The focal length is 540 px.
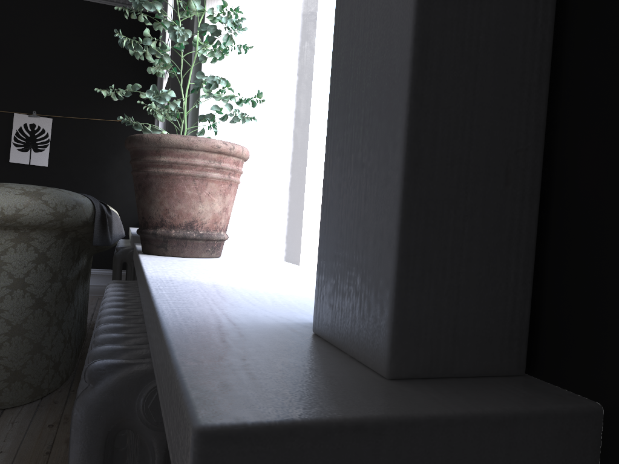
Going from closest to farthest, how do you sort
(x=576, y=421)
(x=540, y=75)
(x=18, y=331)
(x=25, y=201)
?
(x=576, y=421), (x=540, y=75), (x=25, y=201), (x=18, y=331)

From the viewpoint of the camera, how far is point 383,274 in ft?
1.42

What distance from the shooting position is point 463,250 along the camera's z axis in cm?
43

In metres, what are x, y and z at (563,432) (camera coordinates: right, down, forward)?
(0.18, 0.14, 0.38)

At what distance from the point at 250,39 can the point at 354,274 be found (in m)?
1.79

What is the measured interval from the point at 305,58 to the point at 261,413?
78.4 inches

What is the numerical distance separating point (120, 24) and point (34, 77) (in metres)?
1.18

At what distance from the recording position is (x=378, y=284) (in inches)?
17.3

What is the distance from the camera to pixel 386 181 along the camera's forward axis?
17.2 inches

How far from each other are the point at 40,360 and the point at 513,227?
296cm

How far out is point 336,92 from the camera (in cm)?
56

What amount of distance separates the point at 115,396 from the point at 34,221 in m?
2.12

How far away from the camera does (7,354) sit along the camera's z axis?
2672mm

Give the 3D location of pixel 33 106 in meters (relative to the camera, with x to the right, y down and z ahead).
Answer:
(-3.22, -1.47, 6.29)

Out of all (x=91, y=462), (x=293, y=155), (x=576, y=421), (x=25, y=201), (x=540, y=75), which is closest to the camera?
(x=576, y=421)

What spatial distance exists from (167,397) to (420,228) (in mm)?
248

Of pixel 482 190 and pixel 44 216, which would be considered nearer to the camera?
pixel 482 190

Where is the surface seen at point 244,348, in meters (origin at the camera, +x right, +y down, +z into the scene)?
(-0.06, 0.11, 0.49)

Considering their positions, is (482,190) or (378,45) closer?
(482,190)

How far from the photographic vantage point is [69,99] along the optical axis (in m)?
6.41

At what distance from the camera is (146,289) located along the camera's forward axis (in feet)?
2.94

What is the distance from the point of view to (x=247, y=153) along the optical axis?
5.35 ft

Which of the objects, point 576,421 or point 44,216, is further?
point 44,216
